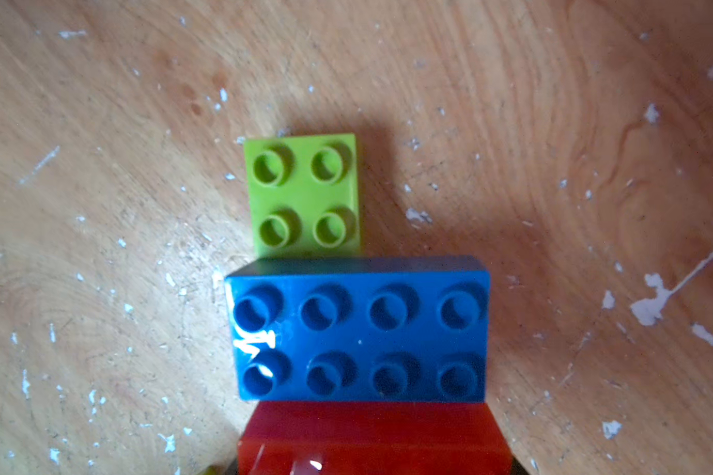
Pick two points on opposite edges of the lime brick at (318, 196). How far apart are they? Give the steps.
Actual size ≈ 3.1 cm
Edges: (249, 201), (358, 194)
Size in pixels = √((358 − 249)² + (201 − 194)²) = 109 px
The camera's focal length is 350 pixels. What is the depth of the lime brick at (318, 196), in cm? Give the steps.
Distance = focal length × actual size / size in pixels = 350 × 3.1 / 109 = 10.0 cm
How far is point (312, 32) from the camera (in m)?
0.110
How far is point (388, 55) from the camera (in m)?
0.110
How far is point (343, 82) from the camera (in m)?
0.113
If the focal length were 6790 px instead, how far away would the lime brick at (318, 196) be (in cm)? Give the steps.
Distance = focal length × actual size / size in pixels = 6790 × 3.1 / 109 = 193.1 cm
